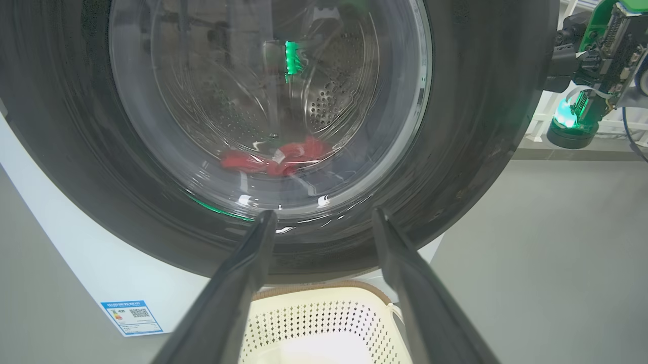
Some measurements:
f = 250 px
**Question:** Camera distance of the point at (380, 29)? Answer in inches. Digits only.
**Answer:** 10.6

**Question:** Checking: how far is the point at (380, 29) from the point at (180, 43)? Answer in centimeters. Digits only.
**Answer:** 21.8

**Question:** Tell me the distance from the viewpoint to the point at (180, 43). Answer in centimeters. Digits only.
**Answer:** 25.9

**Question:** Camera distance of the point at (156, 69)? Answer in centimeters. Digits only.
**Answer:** 25.7

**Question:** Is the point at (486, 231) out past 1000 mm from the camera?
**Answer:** No

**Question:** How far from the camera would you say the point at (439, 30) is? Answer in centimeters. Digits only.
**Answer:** 23.4

